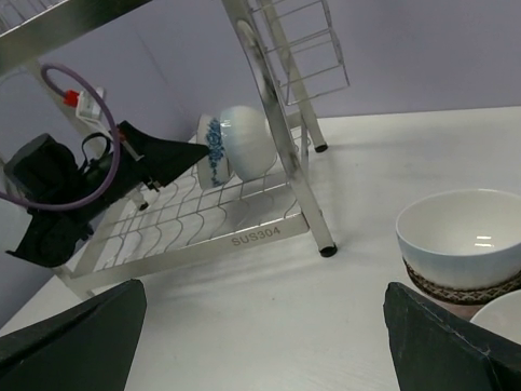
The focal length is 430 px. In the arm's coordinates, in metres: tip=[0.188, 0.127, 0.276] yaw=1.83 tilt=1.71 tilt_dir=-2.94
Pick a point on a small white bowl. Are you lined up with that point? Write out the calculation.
Small white bowl: pixel (466, 239)
Spot straight below the gripper: below the picture
Gap right in the picture ≈ 0.105 m
Gap up in the picture ≈ 0.200 m
Picture right, in the arm's axes = (cos(yaw), sin(yaw)) = (cos(1.83), sin(1.83)) = (-0.256, 0.967)
Picture up, in the arm's axes = (-sin(yaw), cos(yaw)) = (-0.967, -0.256)
Move = gap right × picture right + gap up × picture up = 0.105 × (-0.256, 0.967) + 0.200 × (-0.967, -0.256) = (-0.220, 0.050) m
Target = tip + move = (0.188, 0.127) + (-0.220, 0.050) = (-0.032, 0.177) m
Length of the move = √((-0.220)² + 0.050²) = 0.226 m
Lined up (within 0.02 m)? 0.226 ≥ 0.02, so no
